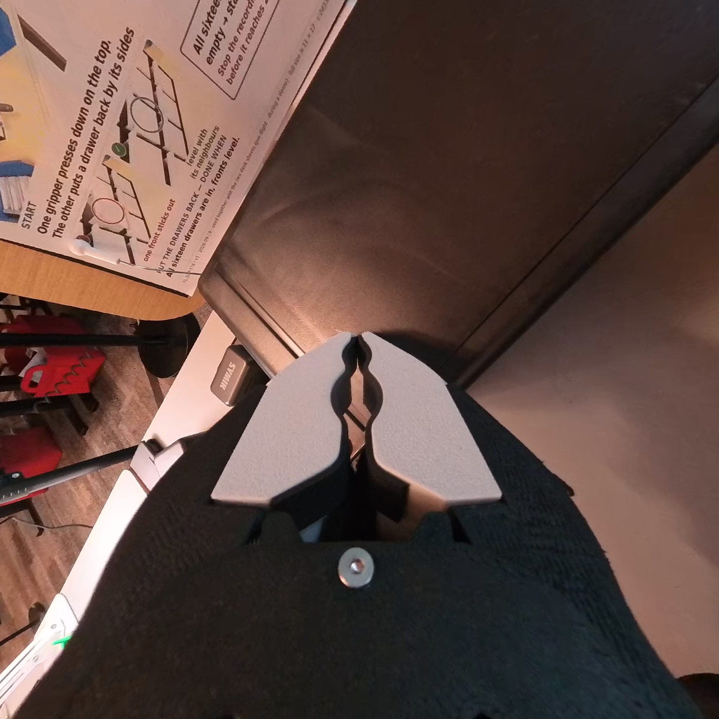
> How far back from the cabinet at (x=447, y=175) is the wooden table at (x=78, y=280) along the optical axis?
Roughly 3.3 inches
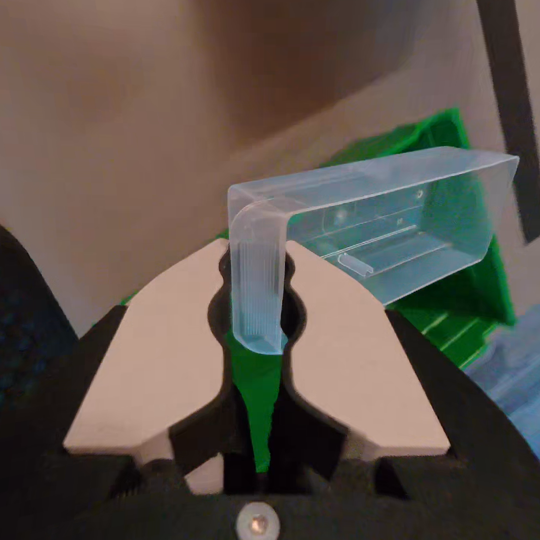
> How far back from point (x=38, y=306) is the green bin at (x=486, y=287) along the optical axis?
Roughly 3.1 inches
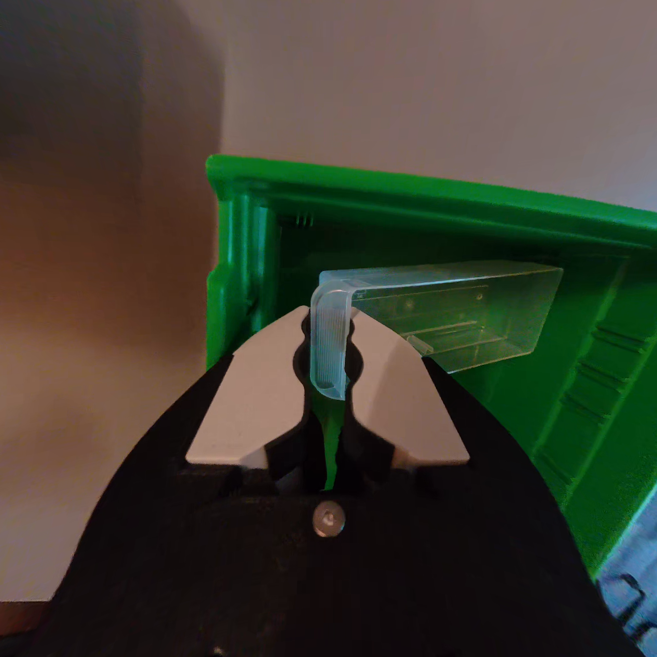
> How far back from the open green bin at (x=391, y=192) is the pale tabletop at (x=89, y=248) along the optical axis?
Roughly 3.5 inches
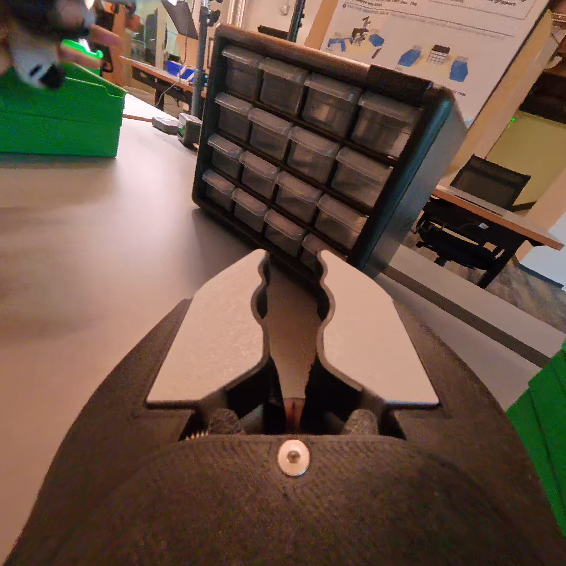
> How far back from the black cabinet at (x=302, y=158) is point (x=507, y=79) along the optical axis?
Roughly 2.1 inches
